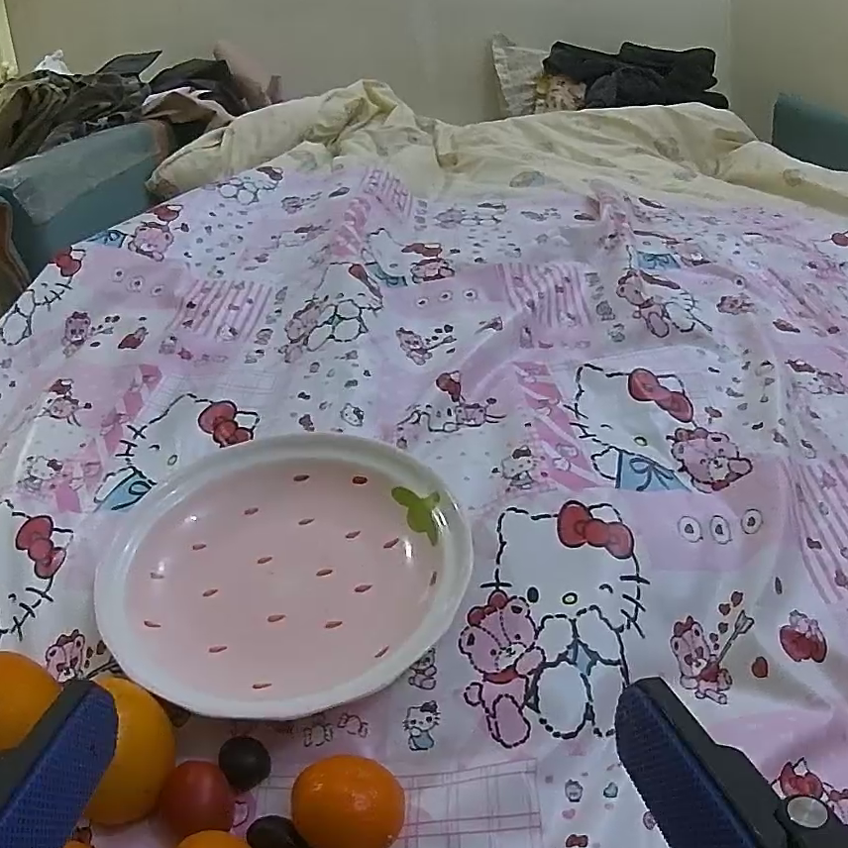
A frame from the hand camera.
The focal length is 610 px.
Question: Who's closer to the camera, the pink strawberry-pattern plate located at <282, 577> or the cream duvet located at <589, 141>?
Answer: The pink strawberry-pattern plate

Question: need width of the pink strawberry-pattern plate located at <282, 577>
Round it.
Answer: 0.19 meters

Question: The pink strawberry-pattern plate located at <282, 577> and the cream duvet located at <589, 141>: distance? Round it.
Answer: 1.21 meters

